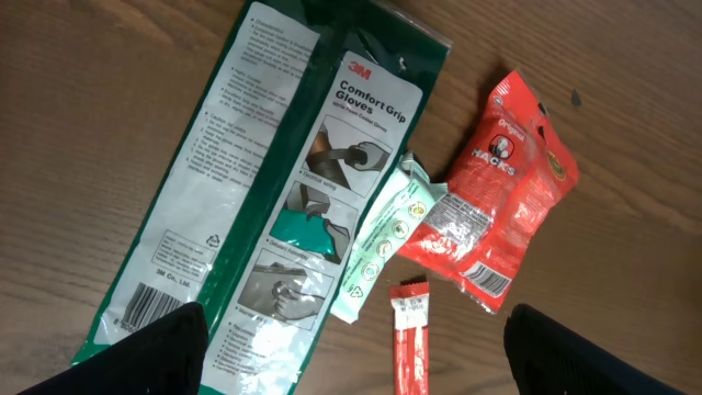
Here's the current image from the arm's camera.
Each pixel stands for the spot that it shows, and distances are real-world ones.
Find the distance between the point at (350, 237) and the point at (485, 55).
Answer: 19.1 cm
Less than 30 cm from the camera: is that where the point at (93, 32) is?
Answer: yep
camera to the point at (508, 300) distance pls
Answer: 32.3 cm
